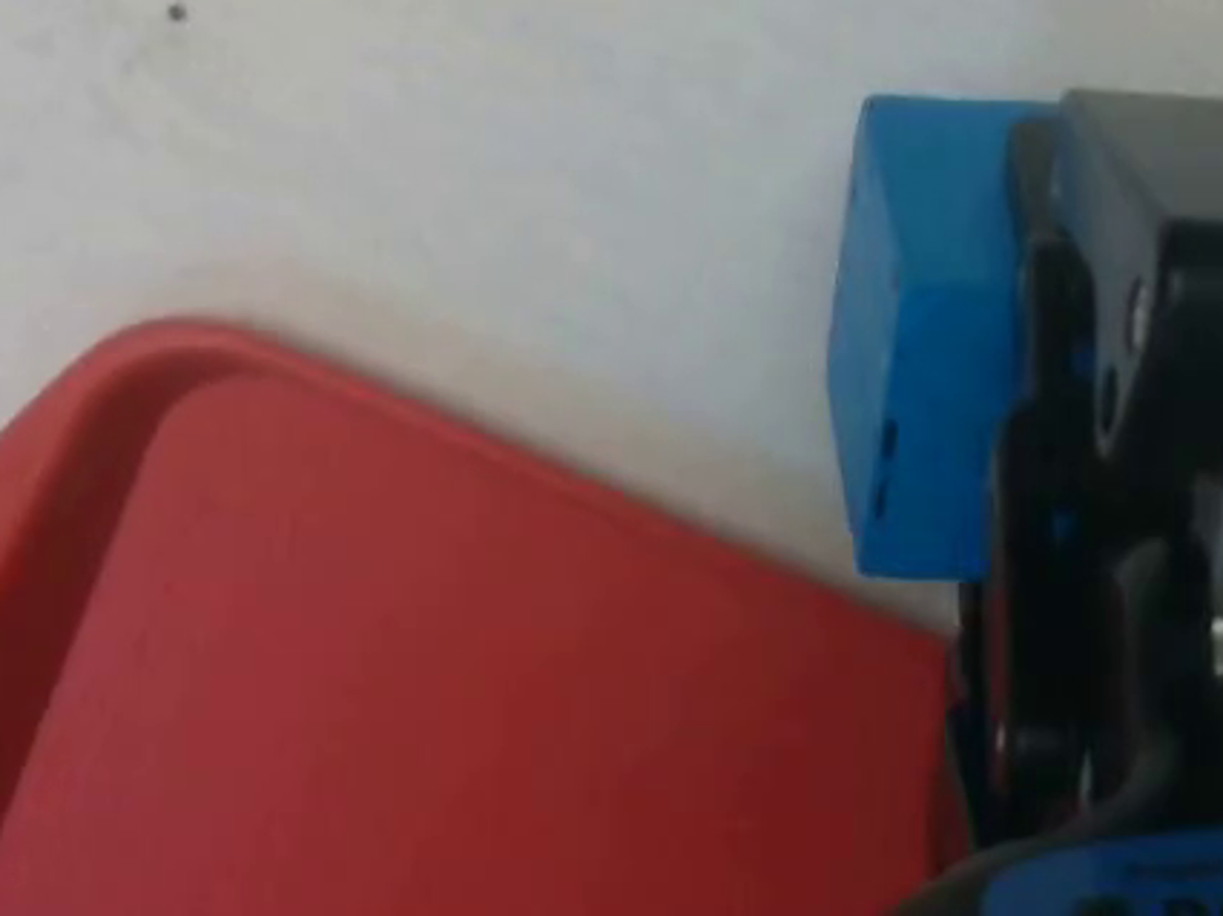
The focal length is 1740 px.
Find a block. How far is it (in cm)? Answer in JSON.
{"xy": [920, 374], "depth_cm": 23.7}
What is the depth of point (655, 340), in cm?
31.4
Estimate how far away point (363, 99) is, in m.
0.294
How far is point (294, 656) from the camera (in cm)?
33.8
